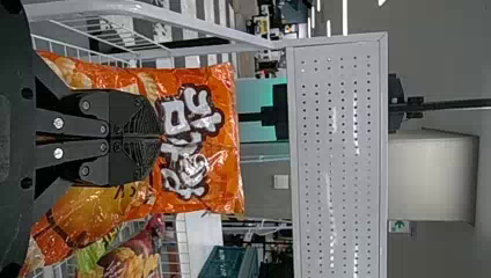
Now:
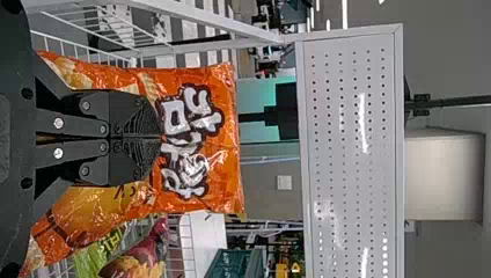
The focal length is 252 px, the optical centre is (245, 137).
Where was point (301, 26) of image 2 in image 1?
[302, 25]
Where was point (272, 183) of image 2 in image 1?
[269, 182]
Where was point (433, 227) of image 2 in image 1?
[428, 227]
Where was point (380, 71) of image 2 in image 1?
[366, 76]
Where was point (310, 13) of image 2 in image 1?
[311, 13]
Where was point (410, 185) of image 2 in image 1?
[405, 186]
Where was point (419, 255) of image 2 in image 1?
[414, 255]
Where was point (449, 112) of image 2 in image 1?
[445, 114]
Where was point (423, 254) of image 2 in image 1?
[417, 254]
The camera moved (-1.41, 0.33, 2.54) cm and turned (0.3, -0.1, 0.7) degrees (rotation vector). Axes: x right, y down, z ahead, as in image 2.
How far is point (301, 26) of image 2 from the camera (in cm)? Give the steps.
Same point in image 1: (302, 25)
Lens distortion: small
Without the rotation = (302, 25) rotated by (-0.3, 0.1, -0.7) degrees = (301, 26)
Parallax in x = 301 - 301 = 0 px, too small to triangulate
Estimated depth ≈ 730.5 cm
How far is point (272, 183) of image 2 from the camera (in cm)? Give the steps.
Same point in image 1: (269, 182)
Lens distortion: small
Without the rotation = (269, 182) rotated by (-0.3, 0.1, -0.7) degrees = (270, 183)
Parallax in x = 270 - 272 = -2 px, too small to triangulate
Estimated depth ≈ 221.1 cm
